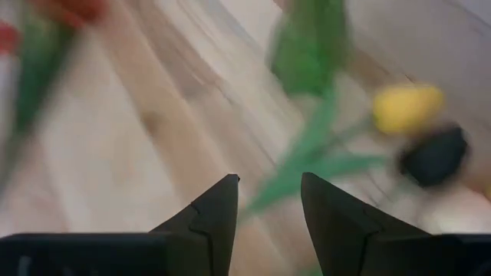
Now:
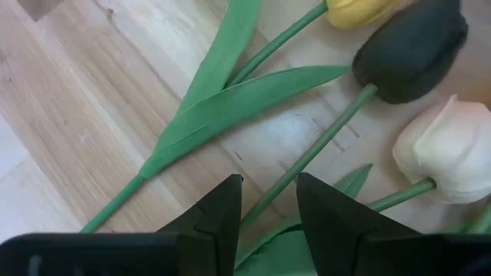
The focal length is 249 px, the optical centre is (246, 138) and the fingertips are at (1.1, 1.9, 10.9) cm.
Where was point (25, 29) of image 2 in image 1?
[179, 105]
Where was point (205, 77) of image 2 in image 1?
[293, 149]
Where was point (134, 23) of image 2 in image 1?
[247, 109]
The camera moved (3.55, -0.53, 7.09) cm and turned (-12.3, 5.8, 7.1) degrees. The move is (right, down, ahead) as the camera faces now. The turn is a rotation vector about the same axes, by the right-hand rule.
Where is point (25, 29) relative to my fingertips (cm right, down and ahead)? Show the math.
In image 1: (179, 105)
Lens distortion: small
Without the rotation = (179, 105) rotated by (12.3, -5.8, -7.1) degrees = (139, 57)
Shift in x = 139 − 25 = 114 px
Pixels from centre = 139 − 246 = -107 px
Depth = (focal length × move right − pixels from centre × move ahead) ÷ shift = (249 × 3.55 − (-107) × 7.09) ÷ 114 = (883.95 − (-758.63)) ÷ 114 = 1642.58 ÷ 114 = 14.4 cm
Right of the camera ≈ -12.9 cm
Down from the camera ≈ -6.4 cm
From the fingertips = (right, down, depth) − fingertips = (-12.9, -6.4, 14.4) − (1.1, 1.9, 10.9) = (-14.0, -8.3, 3.5) cm
Between the fingers? no
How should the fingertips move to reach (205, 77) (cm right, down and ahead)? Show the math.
In image 1: (293, 149)
Lens distortion: small
Without the rotation = (293, 149) rotated by (12.3, -5.8, -7.1) degrees = (265, 91)
Shift in x = 265 − 205 = 60 px
Pixels from centre = 265 − 246 = 19 px
Depth = (focal length × move right − pixels from centre × move ahead) ÷ shift = (249 × 3.55 − 19 × 7.09) ÷ 60 = (883.95 − 134.71) ÷ 60 = 749.24 ÷ 60 = 12.5 cm
Right of the camera = (x − centre x) × depth ÷ focal length = (205 − 246) × 12.5 ÷ 249 = -2.1 cm
Down from the camera = (y − centre y) × depth ÷ focal length = (77 − 138) × 12.5 ÷ 249 = -3.1 cm
From the fingertips = (right, down, depth) − fingertips = (-2.1, -3.1, 12.5) − (1.1, 1.9, 10.9) = (-3.2, -5.0, 1.6) cm
Between the fingers? no
